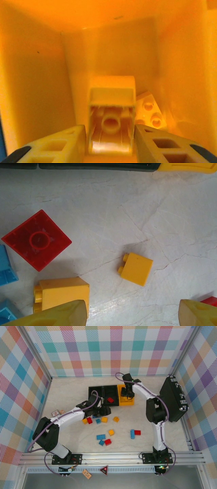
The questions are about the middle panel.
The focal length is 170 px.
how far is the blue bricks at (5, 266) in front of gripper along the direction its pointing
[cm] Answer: 2.6 centimeters.
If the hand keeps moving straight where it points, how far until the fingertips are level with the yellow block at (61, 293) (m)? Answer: 0.038 meters.
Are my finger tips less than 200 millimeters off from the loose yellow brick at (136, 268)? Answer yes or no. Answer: Yes.
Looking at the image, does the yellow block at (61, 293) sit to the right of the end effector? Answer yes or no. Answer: No.
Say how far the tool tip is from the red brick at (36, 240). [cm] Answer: 8.3 centimeters.
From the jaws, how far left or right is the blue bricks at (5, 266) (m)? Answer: 0.086 meters to the left.
